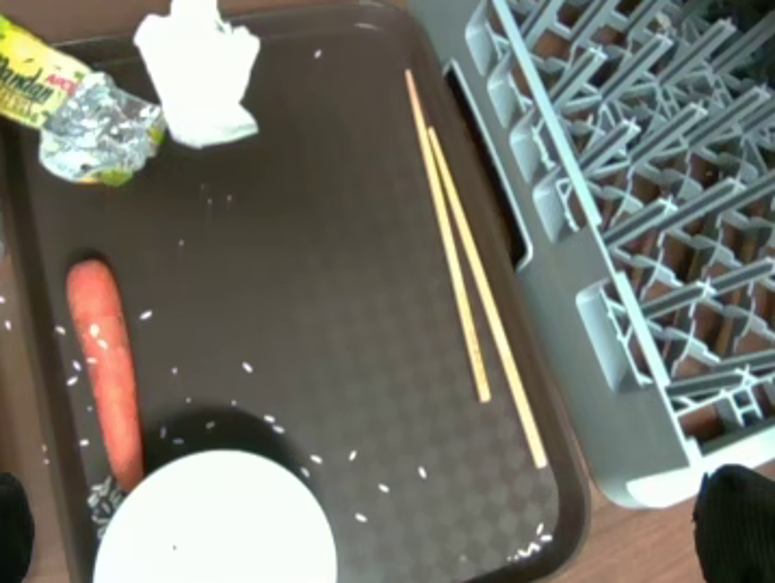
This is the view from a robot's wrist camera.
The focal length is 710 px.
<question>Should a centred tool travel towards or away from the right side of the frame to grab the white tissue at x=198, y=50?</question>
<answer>away from</answer>
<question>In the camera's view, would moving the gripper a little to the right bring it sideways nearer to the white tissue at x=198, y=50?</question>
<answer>no</answer>
